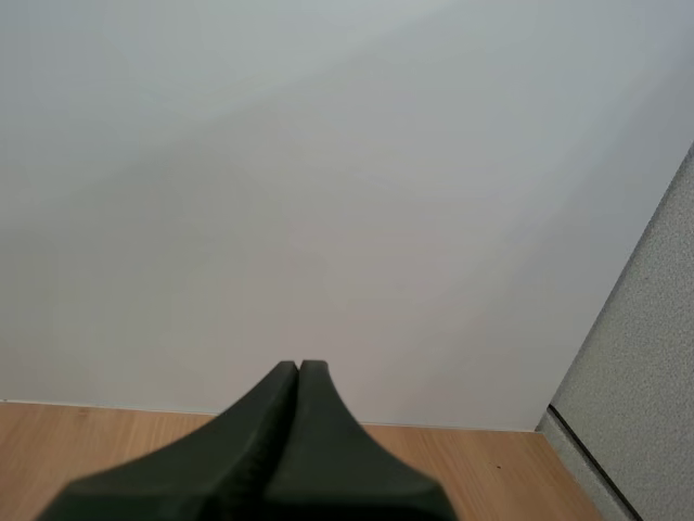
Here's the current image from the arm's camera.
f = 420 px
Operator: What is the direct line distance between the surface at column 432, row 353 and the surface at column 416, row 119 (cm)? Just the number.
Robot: 24.9
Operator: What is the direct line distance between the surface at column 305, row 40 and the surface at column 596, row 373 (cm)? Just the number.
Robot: 46.2
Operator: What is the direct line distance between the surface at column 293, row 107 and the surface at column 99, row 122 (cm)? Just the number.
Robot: 14.5
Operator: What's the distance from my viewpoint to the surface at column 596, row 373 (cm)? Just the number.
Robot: 47.8
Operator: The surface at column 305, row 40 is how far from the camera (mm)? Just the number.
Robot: 306
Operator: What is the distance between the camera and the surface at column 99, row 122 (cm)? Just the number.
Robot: 31.0
